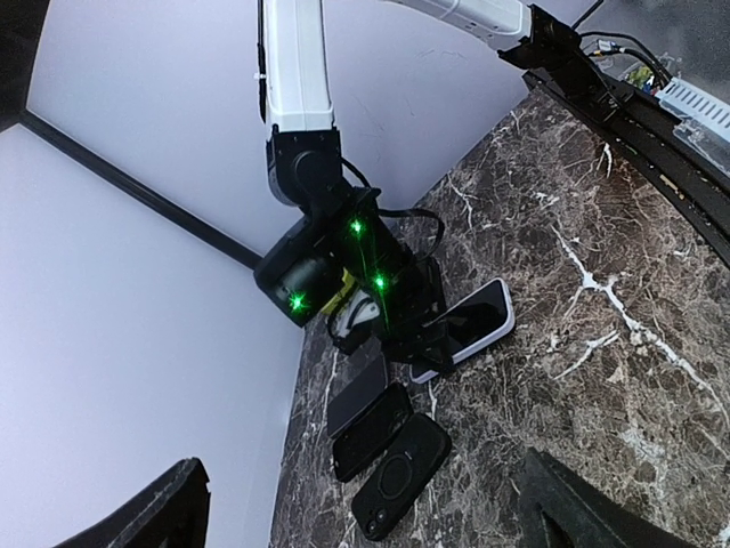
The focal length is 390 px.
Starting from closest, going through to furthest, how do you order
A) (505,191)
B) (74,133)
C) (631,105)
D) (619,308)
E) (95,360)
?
(619,308), (631,105), (505,191), (95,360), (74,133)

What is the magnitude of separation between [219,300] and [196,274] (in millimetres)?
83

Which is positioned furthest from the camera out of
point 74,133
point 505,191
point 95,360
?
point 74,133

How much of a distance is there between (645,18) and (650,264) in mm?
432

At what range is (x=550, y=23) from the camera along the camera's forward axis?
364 millimetres

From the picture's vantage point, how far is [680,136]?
0.929ft

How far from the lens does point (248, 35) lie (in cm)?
62.2

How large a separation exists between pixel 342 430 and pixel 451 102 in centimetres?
61.2

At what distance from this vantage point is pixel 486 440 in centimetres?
33.7

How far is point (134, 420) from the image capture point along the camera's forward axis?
56.2 cm

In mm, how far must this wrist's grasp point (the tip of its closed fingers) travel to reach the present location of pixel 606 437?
247

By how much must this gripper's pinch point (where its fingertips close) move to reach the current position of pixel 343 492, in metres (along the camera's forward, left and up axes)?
(0.372, 0.018, -0.233)

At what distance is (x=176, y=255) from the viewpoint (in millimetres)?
836

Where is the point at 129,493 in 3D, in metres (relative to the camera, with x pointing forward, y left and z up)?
(0.480, 0.357, -0.344)

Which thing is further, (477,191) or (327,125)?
(477,191)

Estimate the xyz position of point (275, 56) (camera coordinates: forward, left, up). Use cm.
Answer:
(29.4, 6.8, 18.6)

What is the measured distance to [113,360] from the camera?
1.968 ft

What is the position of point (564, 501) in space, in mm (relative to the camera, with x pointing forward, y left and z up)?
(67, -45, -49)

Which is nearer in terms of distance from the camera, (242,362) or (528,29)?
(528,29)

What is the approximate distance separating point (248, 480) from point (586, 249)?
2.119 ft

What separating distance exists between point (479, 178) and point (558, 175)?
173 millimetres

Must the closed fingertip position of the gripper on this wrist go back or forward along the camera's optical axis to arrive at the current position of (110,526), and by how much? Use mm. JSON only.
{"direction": "back", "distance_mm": 37}

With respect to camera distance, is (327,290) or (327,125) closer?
(327,125)

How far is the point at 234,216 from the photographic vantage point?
0.900m

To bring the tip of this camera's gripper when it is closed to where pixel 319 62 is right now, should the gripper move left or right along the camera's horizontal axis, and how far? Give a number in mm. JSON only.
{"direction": "left", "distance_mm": 33}

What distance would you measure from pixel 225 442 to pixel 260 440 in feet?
0.246

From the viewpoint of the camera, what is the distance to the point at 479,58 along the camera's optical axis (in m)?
0.625
